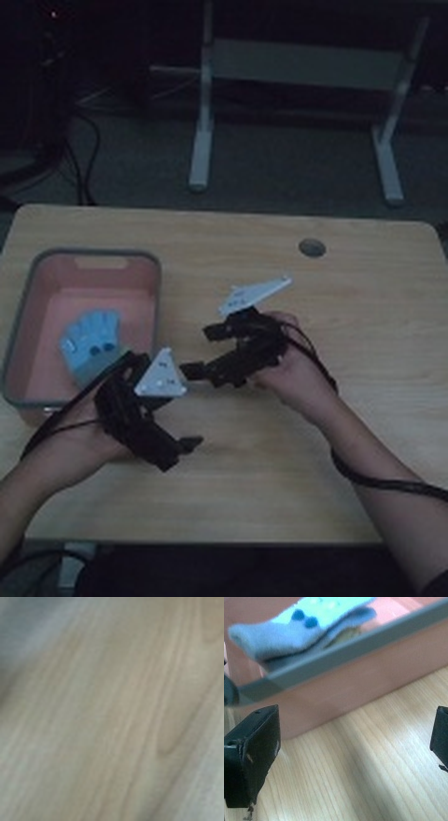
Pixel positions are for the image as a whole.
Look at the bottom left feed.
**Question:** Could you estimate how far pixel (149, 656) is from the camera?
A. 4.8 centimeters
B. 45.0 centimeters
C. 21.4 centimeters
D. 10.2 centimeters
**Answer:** C

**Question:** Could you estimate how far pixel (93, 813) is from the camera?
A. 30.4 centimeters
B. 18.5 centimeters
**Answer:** B

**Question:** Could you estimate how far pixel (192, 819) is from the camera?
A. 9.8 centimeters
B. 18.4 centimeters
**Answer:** B

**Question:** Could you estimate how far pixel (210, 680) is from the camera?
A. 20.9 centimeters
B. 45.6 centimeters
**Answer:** A

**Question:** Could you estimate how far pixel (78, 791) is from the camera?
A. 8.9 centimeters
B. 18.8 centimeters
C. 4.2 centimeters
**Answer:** B

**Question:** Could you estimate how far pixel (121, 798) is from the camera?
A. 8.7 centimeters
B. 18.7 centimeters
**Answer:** B

